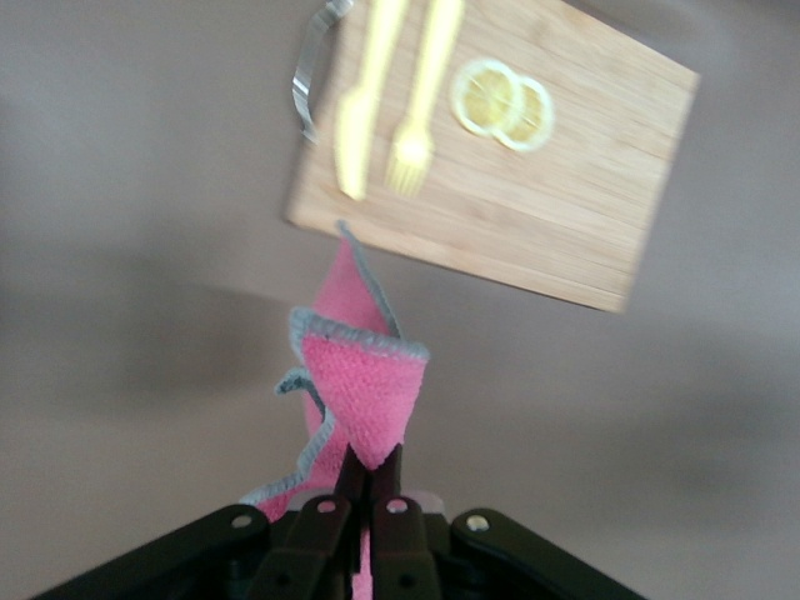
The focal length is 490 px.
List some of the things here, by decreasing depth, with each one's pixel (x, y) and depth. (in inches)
1. wooden cutting board: [570, 219]; 17.6 in
2. lemon slice: [534, 125]; 16.4 in
3. lemon slice: [486, 95]; 15.7 in
4. yellow fork: [413, 148]; 15.2 in
5. yellow knife: [356, 114]; 14.6 in

